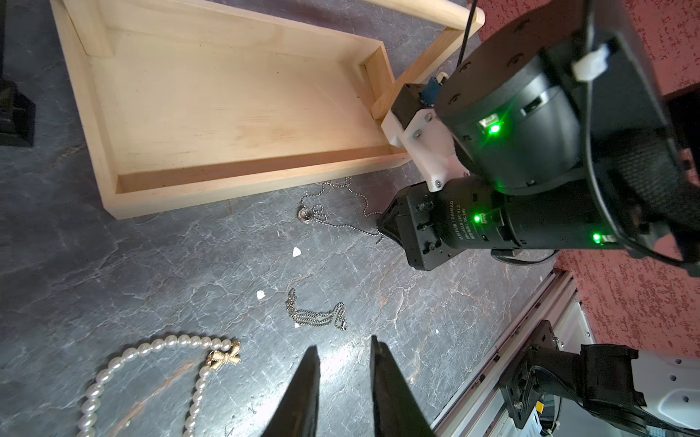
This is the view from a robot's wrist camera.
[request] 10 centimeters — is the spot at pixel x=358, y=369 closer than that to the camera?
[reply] No.
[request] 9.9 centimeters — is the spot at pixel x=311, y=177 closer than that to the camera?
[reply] No.
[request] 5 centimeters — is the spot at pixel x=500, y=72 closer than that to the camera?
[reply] No.
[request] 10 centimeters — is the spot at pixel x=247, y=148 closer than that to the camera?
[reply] No.
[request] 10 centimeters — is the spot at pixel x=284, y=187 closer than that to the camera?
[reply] No.
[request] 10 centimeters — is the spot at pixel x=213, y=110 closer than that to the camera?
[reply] No.
